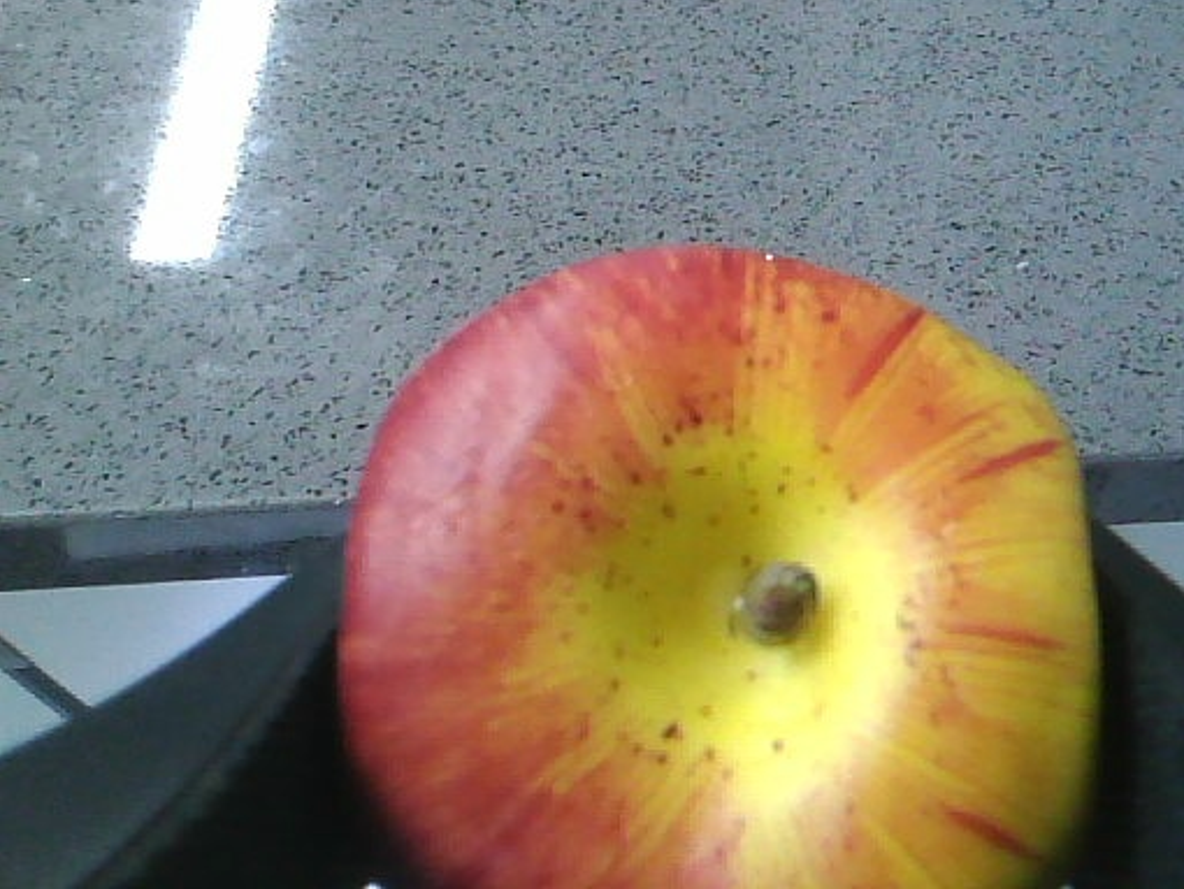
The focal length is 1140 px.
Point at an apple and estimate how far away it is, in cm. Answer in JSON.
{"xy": [723, 604], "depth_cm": 9.1}
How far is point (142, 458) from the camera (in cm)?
29.3
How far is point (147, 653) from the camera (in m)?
0.35
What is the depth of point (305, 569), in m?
0.10
